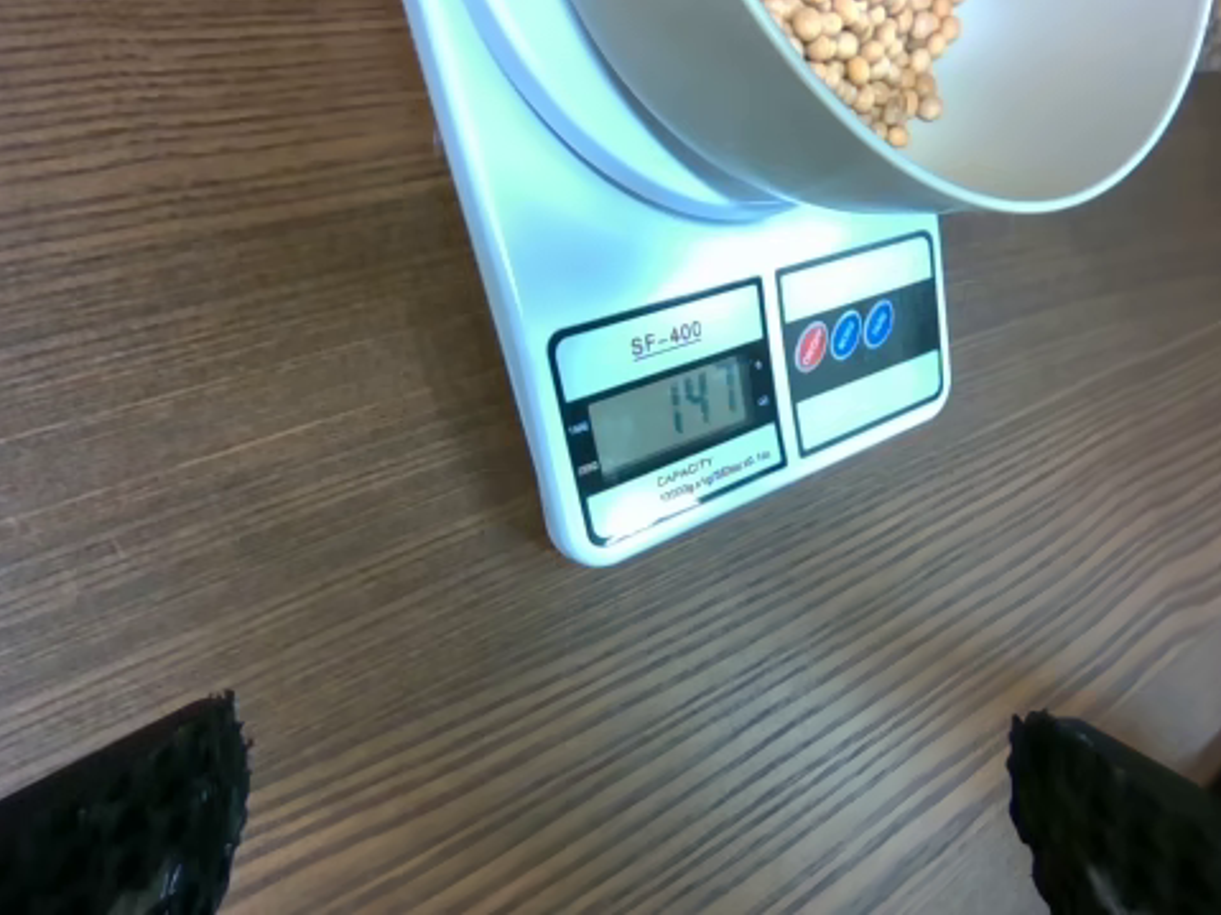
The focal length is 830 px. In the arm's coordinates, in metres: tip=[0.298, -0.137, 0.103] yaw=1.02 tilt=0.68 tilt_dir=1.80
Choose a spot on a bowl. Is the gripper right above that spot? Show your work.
Bowl: pixel (1064, 72)
Where the gripper would land: (398, 596)
Error right in the image ~ 0.141 m
Error up in the image ~ 0.130 m
Image right, in the arm's axes = (cos(yaw), sin(yaw)) = (cos(1.02), sin(1.02)) = (0.523, 0.852)
Image up, in the arm's axes = (-sin(yaw), cos(yaw)) = (-0.852, 0.523)
Move = error right * image right + error up * image up = 0.141 * (0.523, 0.852) + 0.130 * (-0.852, 0.523) = (-0.037, 0.188) m
Target = tip + move = (0.298, -0.137) + (-0.037, 0.188) = (0.261, 0.051) m
Length of the move = sqrt((-0.037)**2 + 0.188**2) = 0.192 m
Lined up (within 0.02 m)? 0.192 >= 0.02, so no
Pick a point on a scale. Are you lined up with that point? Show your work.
Scale: pixel (725, 314)
Where the gripper would land: (398, 596)
Error right in the image ~ 0.079 m
Error up in the image ~ 0.072 m
Image right, in the arm's axes = (cos(yaw), sin(yaw)) = (cos(1.02), sin(1.02)) = (0.523, 0.852)
Image up, in the arm's axes = (-sin(yaw), cos(yaw)) = (-0.852, 0.523)
Move = error right * image right + error up * image up = 0.079 * (0.523, 0.852) + 0.072 * (-0.852, 0.523) = (-0.020, 0.105) m
Target = tip + move = (0.298, -0.137) + (-0.020, 0.105) = (0.278, -0.032) m
Length of the move = sqrt((-0.020)**2 + 0.105**2) = 0.107 m
Lined up (within 0.02 m)? 0.107 >= 0.02, so no
